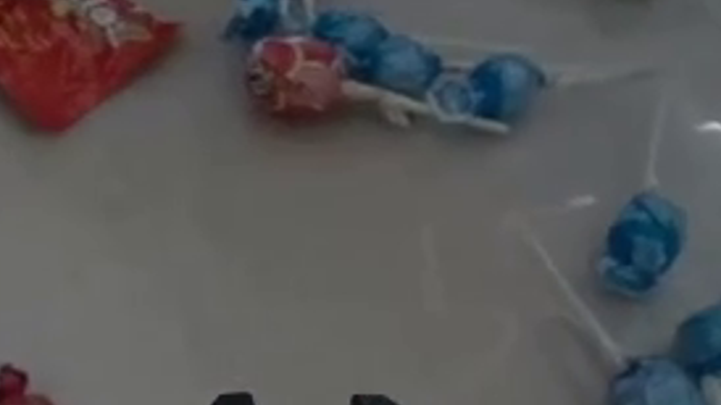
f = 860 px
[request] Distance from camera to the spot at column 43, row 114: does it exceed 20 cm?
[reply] Yep.
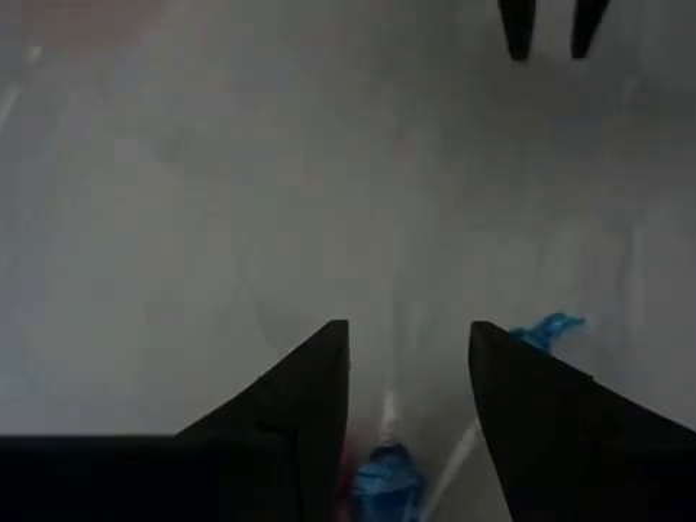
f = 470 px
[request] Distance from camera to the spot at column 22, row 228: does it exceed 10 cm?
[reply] Yep.
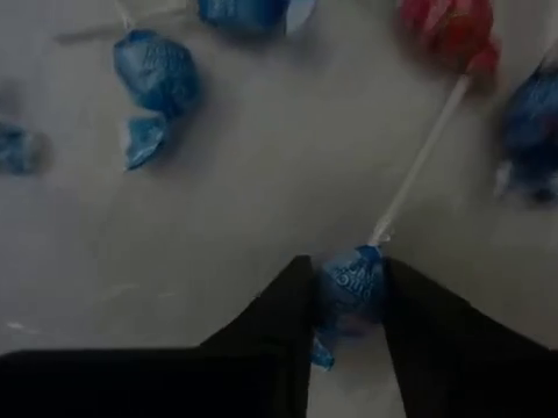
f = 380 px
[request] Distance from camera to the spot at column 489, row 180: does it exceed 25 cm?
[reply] Nope.
